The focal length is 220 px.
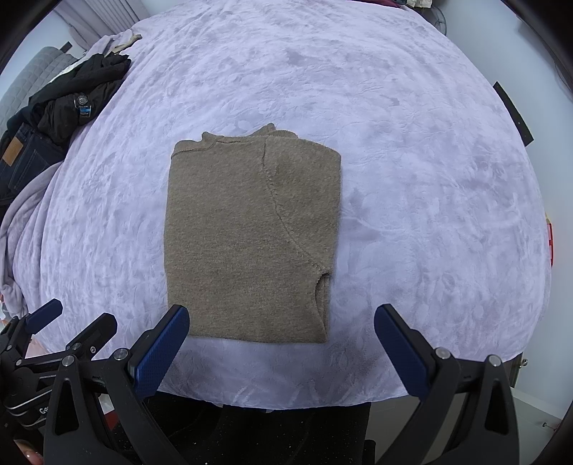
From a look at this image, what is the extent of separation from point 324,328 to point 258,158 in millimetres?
214

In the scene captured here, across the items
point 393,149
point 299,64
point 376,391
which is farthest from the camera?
point 299,64

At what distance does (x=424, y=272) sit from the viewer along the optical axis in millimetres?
236

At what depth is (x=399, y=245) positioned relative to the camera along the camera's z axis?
24.8cm

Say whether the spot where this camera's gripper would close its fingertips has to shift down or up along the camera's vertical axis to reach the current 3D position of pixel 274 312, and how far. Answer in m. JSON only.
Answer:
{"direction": "down", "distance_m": 0.035}

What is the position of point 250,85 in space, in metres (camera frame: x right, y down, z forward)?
(-0.057, -0.300, 0.334)

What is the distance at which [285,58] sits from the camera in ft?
1.075

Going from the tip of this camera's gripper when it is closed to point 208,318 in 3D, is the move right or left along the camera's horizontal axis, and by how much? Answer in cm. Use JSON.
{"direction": "left", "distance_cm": 8.5}

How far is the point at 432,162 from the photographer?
0.866 feet

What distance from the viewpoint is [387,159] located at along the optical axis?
0.901 ft

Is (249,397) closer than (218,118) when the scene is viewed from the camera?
Yes

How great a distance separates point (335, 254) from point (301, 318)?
0.088 metres

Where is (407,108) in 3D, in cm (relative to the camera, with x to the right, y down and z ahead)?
(22.0, -23.7, 28.3)

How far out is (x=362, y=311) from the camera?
0.242m

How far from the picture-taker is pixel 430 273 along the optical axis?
23.4 centimetres

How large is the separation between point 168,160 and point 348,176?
0.304m

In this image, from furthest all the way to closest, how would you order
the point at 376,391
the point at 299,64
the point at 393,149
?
the point at 299,64
the point at 393,149
the point at 376,391

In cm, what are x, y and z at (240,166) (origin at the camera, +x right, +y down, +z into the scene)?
(-5.1, -9.9, 26.4)

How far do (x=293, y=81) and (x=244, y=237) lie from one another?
30.4 centimetres

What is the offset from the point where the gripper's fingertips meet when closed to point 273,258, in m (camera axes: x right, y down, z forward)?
(-0.009, -0.021, 0.108)

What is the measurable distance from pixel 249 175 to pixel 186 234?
105mm

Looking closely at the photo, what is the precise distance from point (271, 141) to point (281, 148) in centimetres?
2.2

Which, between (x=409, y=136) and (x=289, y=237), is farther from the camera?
(x=409, y=136)

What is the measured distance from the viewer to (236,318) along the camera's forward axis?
23.2cm

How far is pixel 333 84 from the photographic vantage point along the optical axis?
0.309 meters

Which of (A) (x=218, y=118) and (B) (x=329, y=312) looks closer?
(B) (x=329, y=312)

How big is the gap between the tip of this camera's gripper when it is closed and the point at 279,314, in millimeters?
103
